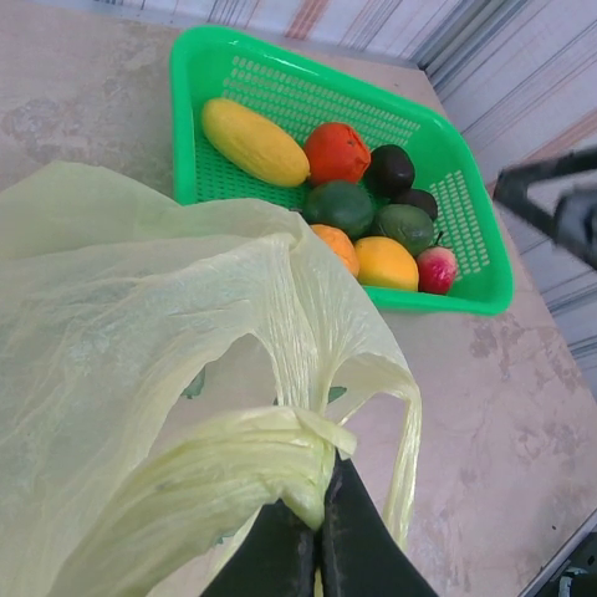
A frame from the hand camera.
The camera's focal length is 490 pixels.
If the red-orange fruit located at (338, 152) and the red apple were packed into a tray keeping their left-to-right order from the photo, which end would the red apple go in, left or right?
right
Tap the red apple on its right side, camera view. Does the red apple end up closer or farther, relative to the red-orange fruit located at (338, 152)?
closer
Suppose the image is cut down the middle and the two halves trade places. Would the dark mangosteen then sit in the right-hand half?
no
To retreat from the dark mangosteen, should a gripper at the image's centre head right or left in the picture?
left
